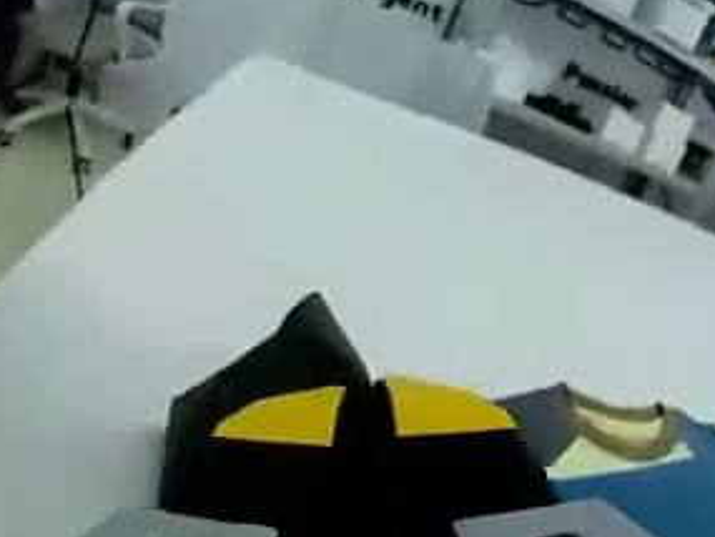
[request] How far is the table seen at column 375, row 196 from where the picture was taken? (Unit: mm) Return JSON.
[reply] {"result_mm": 601}
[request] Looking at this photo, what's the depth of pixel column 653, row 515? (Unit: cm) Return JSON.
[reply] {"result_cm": 29.8}
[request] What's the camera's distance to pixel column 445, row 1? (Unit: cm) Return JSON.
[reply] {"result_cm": 237.0}
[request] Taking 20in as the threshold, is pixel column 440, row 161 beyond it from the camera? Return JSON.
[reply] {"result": true}
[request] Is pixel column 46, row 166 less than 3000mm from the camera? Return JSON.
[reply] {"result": true}
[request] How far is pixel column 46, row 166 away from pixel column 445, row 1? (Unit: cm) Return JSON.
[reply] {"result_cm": 198.3}
